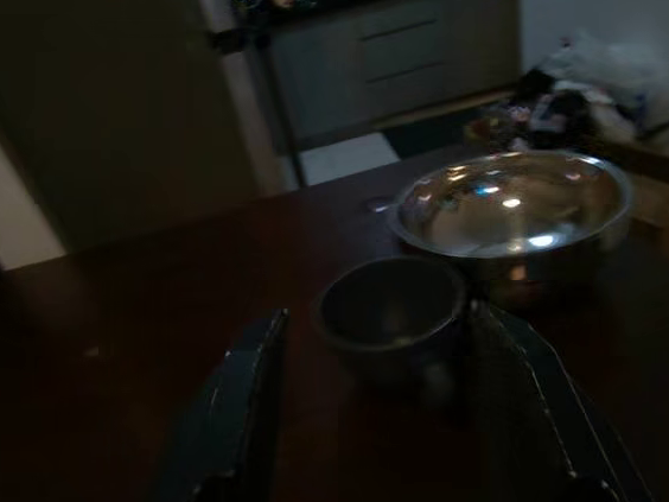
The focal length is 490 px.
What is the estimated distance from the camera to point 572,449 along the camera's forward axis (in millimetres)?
67

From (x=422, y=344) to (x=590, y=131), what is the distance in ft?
4.037

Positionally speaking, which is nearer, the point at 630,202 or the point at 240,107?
the point at 630,202

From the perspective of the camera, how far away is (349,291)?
1.090 feet

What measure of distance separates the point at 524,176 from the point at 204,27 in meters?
0.752

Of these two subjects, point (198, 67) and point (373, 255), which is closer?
point (373, 255)

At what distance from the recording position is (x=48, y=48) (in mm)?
877

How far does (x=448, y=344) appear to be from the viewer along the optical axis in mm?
269

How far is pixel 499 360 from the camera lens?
0.091m

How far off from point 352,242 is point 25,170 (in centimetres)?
77.7

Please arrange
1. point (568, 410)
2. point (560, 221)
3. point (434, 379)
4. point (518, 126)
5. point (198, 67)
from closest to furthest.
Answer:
point (568, 410) < point (434, 379) < point (560, 221) < point (198, 67) < point (518, 126)

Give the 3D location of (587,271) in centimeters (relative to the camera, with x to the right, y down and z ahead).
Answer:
(16.3, 1.3, 30.7)

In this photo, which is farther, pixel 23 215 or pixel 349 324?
pixel 23 215

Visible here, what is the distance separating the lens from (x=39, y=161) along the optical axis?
3.105 feet

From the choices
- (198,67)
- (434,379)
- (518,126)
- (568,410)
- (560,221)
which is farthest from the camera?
(518,126)

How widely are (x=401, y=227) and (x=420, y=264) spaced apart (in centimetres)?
4.3

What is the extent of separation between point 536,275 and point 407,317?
8.8 centimetres

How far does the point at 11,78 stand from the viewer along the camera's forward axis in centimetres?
88.5

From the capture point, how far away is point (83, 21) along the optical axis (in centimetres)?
87.3

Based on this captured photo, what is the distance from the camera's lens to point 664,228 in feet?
3.084

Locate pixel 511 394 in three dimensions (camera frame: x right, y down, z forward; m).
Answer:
(0.031, 0.025, 0.084)

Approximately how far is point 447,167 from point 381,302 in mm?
150

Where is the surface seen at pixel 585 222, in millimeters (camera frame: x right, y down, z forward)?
(184, -21, 350)
